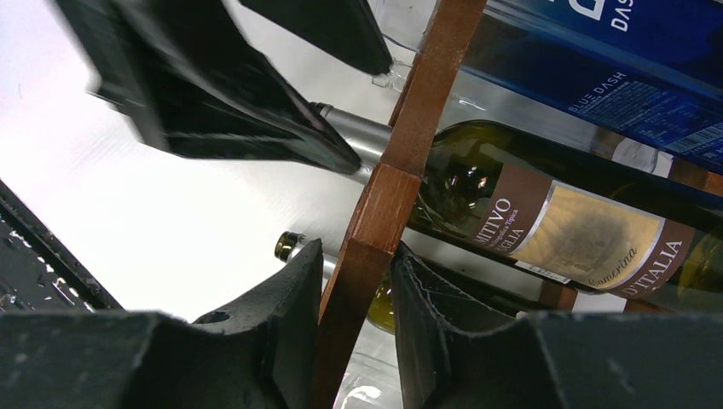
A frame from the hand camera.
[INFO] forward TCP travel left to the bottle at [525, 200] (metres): 0.042
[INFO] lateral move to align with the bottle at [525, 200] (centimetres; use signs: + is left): -8.9
